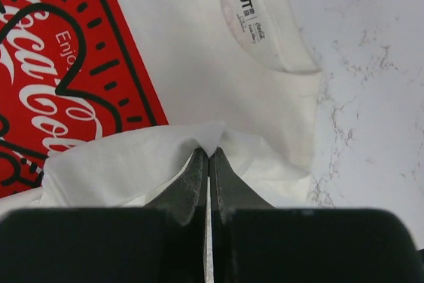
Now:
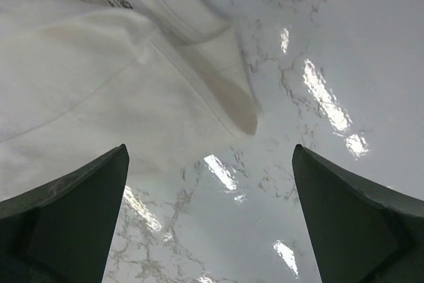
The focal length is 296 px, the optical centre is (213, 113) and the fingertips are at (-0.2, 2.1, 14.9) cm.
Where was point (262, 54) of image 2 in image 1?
[326, 95]
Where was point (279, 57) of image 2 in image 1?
[336, 100]
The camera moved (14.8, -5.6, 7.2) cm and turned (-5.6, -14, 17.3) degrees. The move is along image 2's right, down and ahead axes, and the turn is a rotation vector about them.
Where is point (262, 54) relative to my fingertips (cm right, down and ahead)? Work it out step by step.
In image 1: (326, 95)
Lens distortion: small
With the camera's turn undone = (326, 95) rotated by (5.6, 14, -17.3) degrees = (404, 11)
Disparity in x = 404 - 262 = 142 px
Pixels from centre = 404 - 213 = 191 px
Depth = (focal length × move right - pixels from centre × move ahead) / disparity = (296 × 14.8 - 191 × 7.2) / 142 = (4380.8 - 1375.2) / 142 = 3005.6 / 142 = 21.2 cm
Right of the camera = (x - centre x) × depth / focal length = (262 - 213) × 21.2 / 296 = 3.5 cm
Down from the camera = (y - centre y) × depth / focal length = (54 - 113) × 21.2 / 296 = -4.2 cm
Offset = (right, down, depth) - fingertips = (3.5, -4.2, 21.2) - (-0.2, 2.1, 14.9) = (3.7, -6.3, 6.3) cm
Between the fingers? no
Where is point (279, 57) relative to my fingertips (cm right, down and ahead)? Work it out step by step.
In image 1: (336, 100)
Lens distortion: small
With the camera's turn undone = (336, 100) rotated by (5.6, 14, -17.3) degrees = (418, 13)
Disparity in x = 418 - 279 = 139 px
Pixels from centre = 418 - 213 = 205 px
Depth = (focal length × move right - pixels from centre × move ahead) / disparity = (296 × 14.8 - 205 × 7.2) / 139 = (4380.8 - 1476) / 139 = 2904.8 / 139 = 20.9 cm
Right of the camera = (x - centre x) × depth / focal length = (279 - 213) × 20.9 / 296 = 4.7 cm
Down from the camera = (y - centre y) × depth / focal length = (57 - 113) × 20.9 / 296 = -4.0 cm
Offset = (right, down, depth) - fingertips = (4.7, -4.0, 20.9) - (-0.2, 2.1, 14.9) = (4.9, -6.1, 6.0) cm
Between the fingers? no
